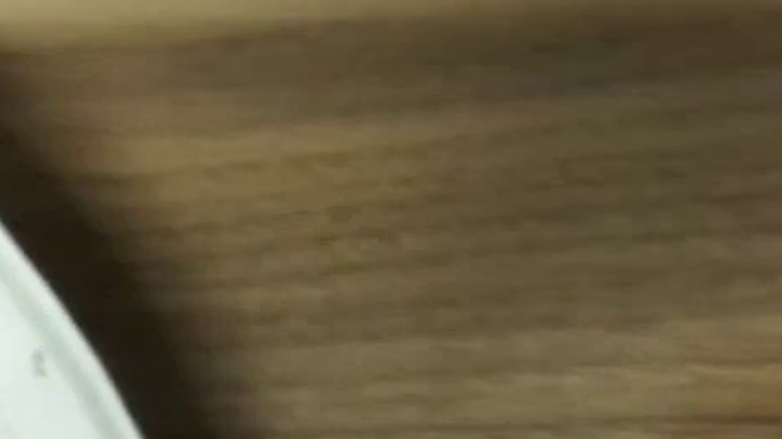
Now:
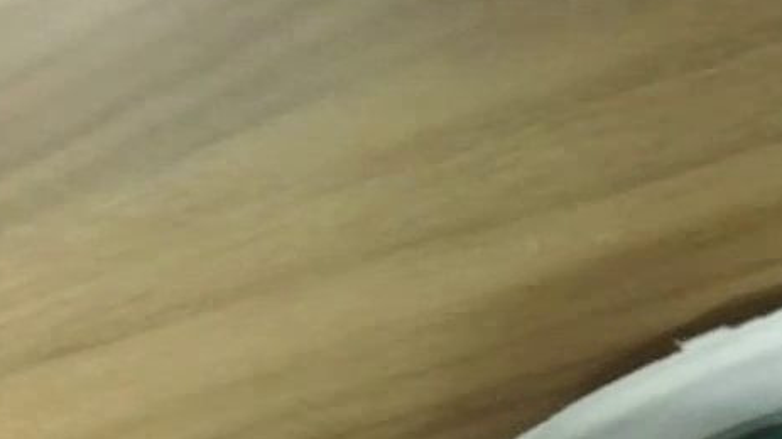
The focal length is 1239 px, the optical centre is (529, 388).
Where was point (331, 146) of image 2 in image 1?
out of view
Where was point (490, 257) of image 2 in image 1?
out of view
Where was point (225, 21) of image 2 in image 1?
out of view
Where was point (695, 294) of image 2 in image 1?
out of view
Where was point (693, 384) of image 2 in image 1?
out of view
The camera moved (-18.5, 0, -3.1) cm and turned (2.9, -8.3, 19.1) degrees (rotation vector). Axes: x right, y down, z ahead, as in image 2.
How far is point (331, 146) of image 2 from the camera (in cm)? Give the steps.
In image 1: out of view, so can't triangulate
Depth by eye ≈ 18.7 cm
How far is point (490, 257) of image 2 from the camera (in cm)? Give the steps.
In image 1: out of view, so can't triangulate
Depth by eye ≈ 19.5 cm
